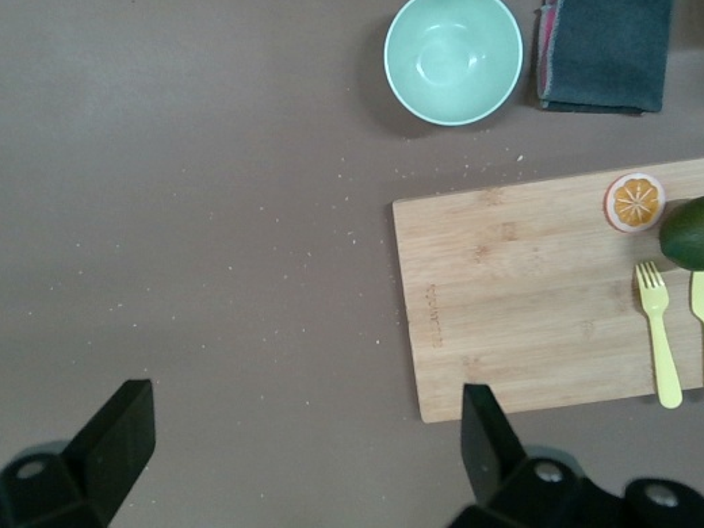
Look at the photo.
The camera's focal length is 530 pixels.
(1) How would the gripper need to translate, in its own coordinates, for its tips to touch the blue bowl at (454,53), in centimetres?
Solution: 11.4 to the right / 16.3 up / 34.7 forward
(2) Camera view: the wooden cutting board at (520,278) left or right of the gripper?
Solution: right
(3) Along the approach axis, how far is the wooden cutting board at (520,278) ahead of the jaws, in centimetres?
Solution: 35.3
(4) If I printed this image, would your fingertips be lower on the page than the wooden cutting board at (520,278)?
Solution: yes
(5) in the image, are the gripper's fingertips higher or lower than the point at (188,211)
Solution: lower
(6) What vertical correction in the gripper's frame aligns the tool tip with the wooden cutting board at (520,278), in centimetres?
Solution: 5.4 down
